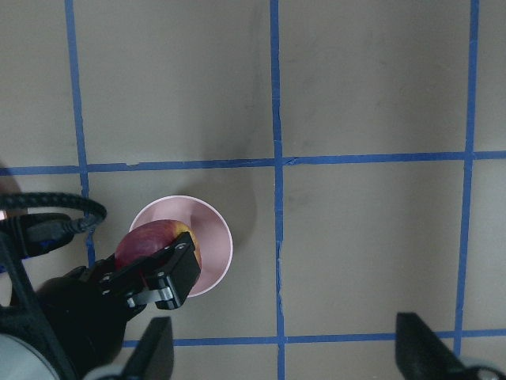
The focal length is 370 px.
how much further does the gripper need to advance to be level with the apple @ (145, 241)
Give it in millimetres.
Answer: ~161 mm.
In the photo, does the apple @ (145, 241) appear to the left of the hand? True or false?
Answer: True.
